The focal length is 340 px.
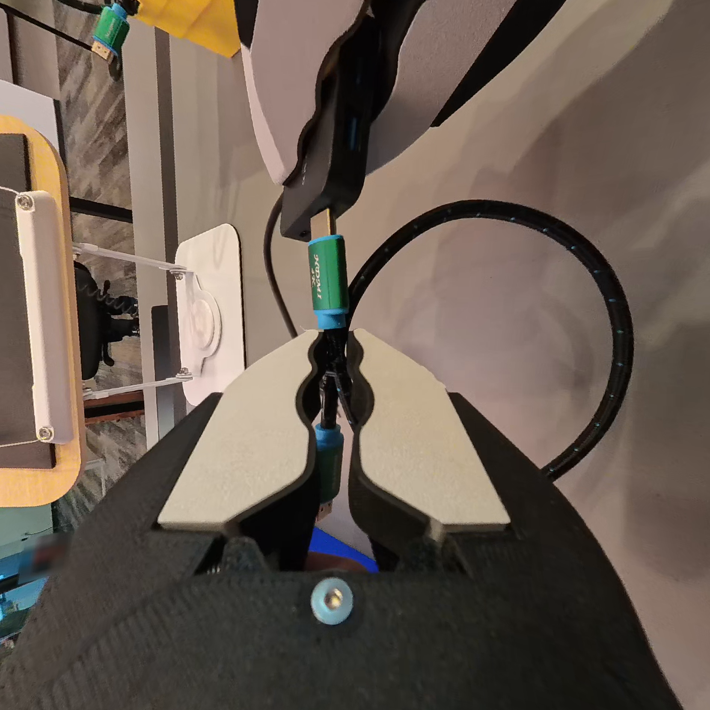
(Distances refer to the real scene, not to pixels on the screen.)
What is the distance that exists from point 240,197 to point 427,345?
276 mm

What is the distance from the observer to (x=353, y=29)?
10.0cm

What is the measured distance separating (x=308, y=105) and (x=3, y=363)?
0.350 meters

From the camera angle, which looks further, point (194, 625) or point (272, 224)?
point (272, 224)

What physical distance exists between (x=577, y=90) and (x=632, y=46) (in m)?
0.022

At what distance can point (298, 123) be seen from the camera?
4.75 inches

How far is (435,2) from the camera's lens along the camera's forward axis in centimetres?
9.7

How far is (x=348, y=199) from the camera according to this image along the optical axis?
115 millimetres

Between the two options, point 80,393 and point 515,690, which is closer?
point 515,690

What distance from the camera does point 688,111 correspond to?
6.22 inches

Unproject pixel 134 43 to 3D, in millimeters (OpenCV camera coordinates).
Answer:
(-350, -489, 530)

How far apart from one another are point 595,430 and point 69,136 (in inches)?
197.49

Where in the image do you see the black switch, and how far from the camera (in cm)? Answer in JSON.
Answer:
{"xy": [316, 191], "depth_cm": 11.6}

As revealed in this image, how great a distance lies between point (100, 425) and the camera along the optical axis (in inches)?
135.79

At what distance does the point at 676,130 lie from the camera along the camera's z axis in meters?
0.161

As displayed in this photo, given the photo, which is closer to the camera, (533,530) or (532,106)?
(533,530)

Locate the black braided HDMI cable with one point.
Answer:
(609, 290)

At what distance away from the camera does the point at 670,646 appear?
171mm

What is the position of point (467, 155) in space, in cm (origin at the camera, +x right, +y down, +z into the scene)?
(6.7, -12.1, 21.7)
